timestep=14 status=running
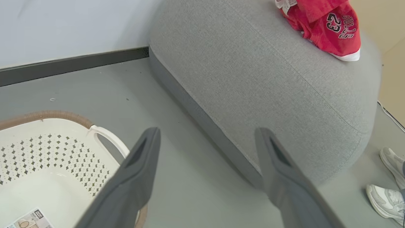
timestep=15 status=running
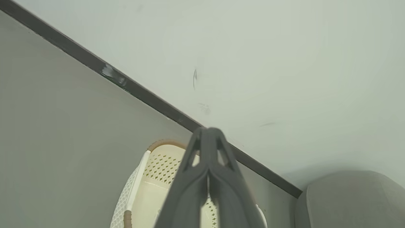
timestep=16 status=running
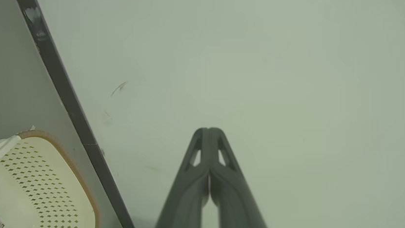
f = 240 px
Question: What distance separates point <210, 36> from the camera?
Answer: Seen from the camera, point <210, 36> lies at a depth of 46 cm.

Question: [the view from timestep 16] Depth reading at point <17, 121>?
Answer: From the look of it, point <17, 121> is 49 cm from the camera.

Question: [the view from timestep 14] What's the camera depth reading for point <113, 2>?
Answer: Point <113, 2> appears at a camera distance of 49 cm.

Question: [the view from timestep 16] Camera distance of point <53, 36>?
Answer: Along the camera's viewing axis, point <53, 36> is 52 cm out.

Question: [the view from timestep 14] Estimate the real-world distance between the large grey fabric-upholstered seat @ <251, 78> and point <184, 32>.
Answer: distance from the large grey fabric-upholstered seat @ <251, 78> to point <184, 32> is roughly 19 cm

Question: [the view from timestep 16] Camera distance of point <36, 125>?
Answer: From where the picture was taken, point <36, 125> is about 53 cm away.

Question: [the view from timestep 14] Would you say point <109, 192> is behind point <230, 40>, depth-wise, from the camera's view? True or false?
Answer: false

